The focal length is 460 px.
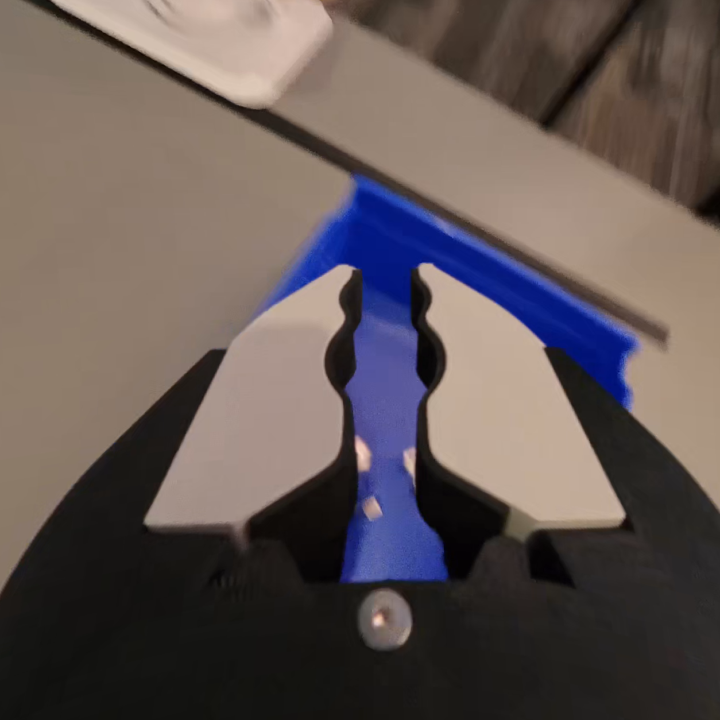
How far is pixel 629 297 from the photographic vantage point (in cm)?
42.8

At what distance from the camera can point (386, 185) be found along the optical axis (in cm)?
40.6

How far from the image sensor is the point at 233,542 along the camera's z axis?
0.068 metres

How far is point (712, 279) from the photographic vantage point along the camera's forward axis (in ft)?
1.500

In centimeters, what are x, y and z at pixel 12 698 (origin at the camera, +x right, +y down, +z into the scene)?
(-3.5, 3.4, 5.6)

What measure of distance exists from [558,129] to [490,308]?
1.718 m

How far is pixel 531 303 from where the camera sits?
30.4cm

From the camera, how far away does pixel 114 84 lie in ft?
1.238

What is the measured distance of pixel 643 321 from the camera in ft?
1.390

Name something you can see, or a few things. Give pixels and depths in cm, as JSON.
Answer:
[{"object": "blue bin", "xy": [496, 282], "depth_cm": 30.3}]

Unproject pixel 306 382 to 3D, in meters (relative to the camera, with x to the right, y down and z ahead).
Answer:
(-0.010, 0.003, 0.090)

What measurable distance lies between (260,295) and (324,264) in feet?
0.250

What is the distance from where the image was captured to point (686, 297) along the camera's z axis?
0.443m
